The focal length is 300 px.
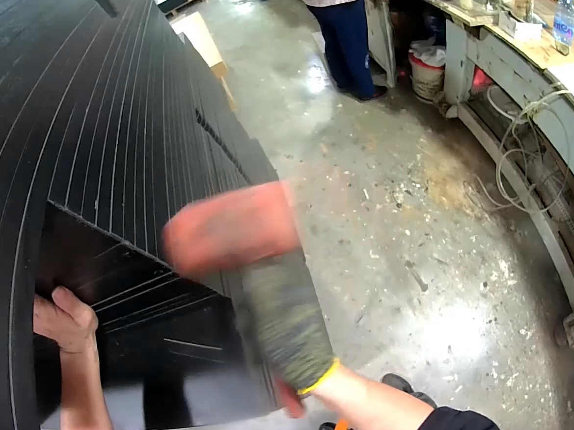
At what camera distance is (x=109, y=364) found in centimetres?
37.5

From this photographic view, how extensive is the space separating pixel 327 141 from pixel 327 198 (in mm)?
365

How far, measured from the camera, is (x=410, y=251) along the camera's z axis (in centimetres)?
132.1

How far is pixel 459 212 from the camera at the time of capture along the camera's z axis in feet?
4.376

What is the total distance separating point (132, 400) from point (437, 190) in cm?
153.4

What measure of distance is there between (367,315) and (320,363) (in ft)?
3.758

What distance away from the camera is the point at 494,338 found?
103.9 centimetres

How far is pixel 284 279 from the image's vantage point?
0.272 m

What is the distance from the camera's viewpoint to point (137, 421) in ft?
1.041

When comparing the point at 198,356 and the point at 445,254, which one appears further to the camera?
the point at 445,254

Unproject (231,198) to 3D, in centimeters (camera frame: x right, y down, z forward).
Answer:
(-4.5, -1.4, 24.5)

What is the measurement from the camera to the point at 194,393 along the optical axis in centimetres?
32.4

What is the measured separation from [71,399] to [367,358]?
1225mm

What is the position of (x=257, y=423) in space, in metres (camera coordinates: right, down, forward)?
(-0.109, 0.914, 1.094)

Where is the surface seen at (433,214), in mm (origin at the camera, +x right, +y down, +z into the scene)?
(725, -22, 1365)

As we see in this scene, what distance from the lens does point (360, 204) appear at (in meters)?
1.535

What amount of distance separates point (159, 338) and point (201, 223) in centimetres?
23.9

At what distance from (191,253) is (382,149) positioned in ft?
5.150

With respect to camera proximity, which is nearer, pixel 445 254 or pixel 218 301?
pixel 218 301

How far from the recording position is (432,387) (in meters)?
1.041
